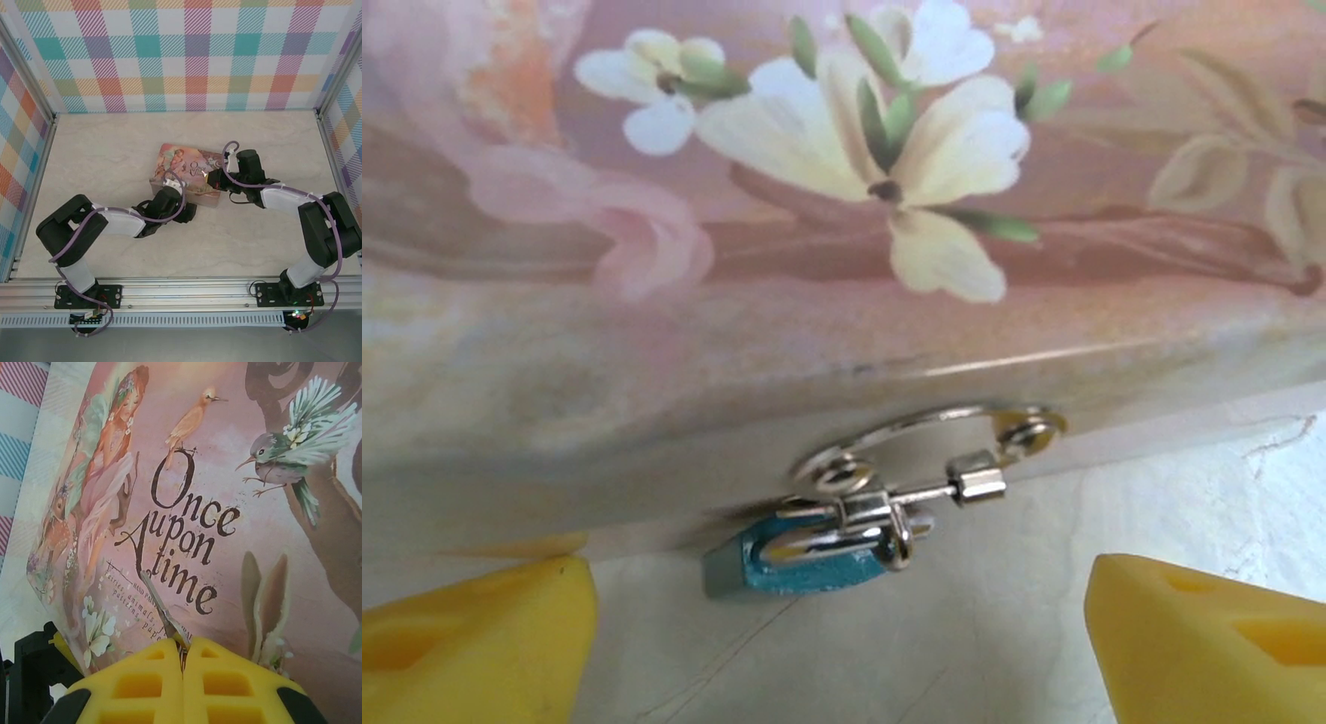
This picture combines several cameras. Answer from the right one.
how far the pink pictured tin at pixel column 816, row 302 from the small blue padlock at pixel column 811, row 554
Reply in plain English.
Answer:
5.0cm or so.
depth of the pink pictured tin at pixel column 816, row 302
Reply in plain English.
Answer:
5.9cm, roughly.
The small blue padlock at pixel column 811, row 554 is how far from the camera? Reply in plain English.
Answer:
9.3cm.
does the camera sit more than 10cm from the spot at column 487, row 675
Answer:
no
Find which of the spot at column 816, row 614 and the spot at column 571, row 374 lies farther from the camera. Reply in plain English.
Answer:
It's the spot at column 816, row 614.
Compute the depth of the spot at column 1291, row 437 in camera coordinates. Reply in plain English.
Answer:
It's about 14.0cm away.
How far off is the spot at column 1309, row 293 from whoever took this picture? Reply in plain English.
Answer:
About 6.5cm.
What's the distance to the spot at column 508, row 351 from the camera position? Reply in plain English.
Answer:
Depth: 5.5cm.
